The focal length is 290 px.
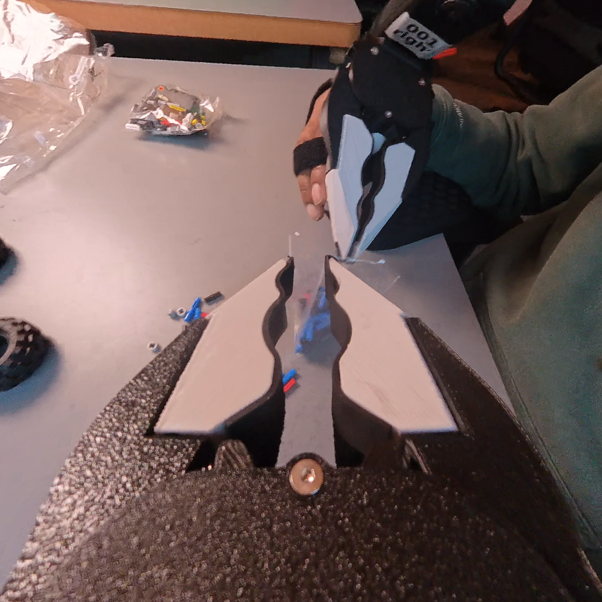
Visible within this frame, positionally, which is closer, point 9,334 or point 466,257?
point 9,334

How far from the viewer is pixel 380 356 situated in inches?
3.22

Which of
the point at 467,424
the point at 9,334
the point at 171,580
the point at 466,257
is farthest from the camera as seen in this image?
the point at 466,257

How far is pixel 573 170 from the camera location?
0.303m

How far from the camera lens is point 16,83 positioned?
1.156ft

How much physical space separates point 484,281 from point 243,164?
1.000 feet

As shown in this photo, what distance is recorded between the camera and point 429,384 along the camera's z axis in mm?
74

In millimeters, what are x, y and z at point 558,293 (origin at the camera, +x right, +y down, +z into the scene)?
(197, -6, 212)

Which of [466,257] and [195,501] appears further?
[466,257]

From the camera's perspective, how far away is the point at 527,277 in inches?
10.18

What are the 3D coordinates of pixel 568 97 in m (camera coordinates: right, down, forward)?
(0.290, -0.221, 0.294)

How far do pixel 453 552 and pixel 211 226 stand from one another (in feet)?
1.023

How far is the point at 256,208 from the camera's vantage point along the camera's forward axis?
32.4 cm

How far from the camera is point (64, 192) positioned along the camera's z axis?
320mm

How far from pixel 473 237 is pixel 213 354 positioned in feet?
1.254

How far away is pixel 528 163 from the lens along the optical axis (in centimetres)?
33.0

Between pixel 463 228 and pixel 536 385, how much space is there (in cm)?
21.4

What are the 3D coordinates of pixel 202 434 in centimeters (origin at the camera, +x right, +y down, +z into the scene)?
(-2.1, 2.9, 6.5)

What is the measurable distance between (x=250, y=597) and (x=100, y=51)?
578 mm

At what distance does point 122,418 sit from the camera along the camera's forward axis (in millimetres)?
68

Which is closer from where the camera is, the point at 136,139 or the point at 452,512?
the point at 452,512

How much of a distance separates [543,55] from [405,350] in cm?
177.8

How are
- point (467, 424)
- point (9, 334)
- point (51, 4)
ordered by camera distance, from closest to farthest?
1. point (467, 424)
2. point (9, 334)
3. point (51, 4)
